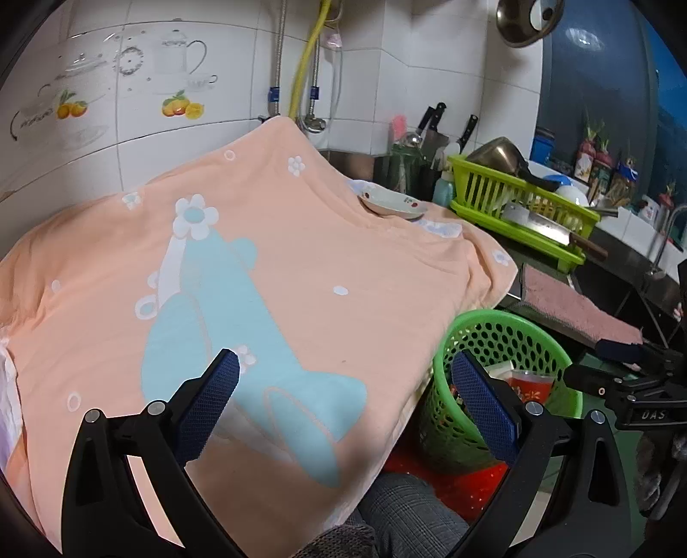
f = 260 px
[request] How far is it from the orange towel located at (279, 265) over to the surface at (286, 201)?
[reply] 0.19 meters
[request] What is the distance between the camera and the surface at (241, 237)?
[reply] 0.48 meters
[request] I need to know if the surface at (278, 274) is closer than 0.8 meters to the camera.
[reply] yep
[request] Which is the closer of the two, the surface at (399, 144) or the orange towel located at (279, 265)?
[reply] the orange towel located at (279, 265)
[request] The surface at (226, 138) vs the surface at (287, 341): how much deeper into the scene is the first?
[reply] 0.21 meters
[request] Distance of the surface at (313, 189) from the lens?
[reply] 0.56 meters
